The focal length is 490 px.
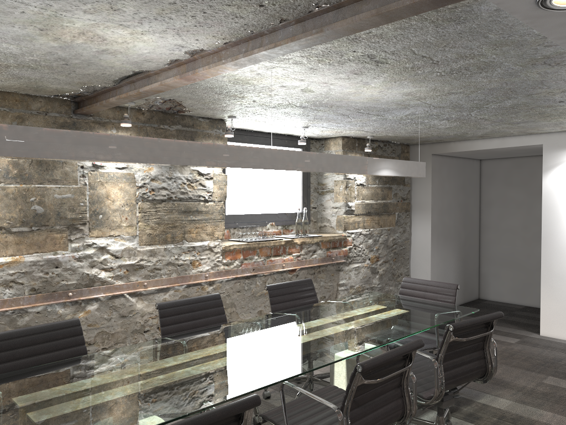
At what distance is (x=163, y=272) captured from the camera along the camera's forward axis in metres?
3.86

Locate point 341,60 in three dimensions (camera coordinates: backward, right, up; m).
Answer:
(-2.40, 0.29, 0.74)

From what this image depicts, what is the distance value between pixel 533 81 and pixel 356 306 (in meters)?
1.81

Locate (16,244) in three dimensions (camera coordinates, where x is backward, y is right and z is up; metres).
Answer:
(-3.14, -1.70, -0.21)

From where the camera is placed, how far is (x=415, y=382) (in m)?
2.31

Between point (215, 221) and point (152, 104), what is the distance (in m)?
1.11

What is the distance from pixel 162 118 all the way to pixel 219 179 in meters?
0.70

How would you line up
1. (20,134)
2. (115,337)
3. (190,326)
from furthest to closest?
1. (115,337)
2. (190,326)
3. (20,134)

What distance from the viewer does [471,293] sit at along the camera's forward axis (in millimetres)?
6953

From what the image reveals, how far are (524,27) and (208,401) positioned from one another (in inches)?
74.9

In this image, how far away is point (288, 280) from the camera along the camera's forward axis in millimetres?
4820

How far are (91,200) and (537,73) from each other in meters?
2.93

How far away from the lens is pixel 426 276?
6.20 metres

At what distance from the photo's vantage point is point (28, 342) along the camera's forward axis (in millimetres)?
2414

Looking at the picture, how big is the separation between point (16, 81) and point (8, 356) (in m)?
1.53

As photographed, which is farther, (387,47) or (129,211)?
(129,211)

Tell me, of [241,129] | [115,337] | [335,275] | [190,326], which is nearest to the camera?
[190,326]

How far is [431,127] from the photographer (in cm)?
469

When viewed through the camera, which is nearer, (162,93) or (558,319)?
(162,93)

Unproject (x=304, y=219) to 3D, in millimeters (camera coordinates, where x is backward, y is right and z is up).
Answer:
(-5049, 225, -77)

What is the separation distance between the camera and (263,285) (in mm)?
4586

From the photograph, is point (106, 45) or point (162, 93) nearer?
point (106, 45)

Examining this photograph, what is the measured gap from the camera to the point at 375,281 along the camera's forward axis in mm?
5821
